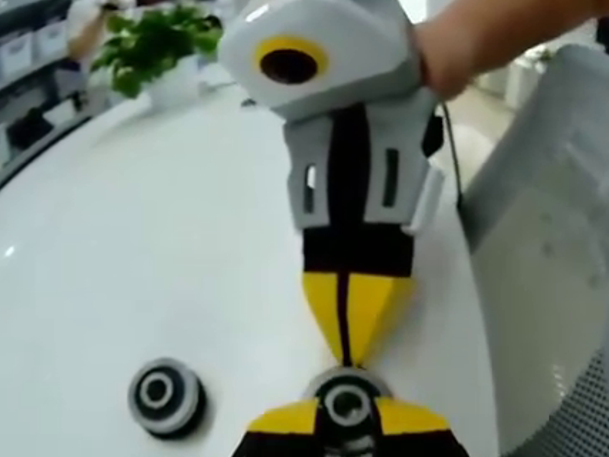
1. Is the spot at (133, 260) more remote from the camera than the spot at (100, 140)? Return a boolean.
false
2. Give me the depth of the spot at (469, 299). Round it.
It's about 0.17 m away.
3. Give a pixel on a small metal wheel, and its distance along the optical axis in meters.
(348, 403), 0.12 m
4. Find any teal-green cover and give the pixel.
I can't see the teal-green cover here.
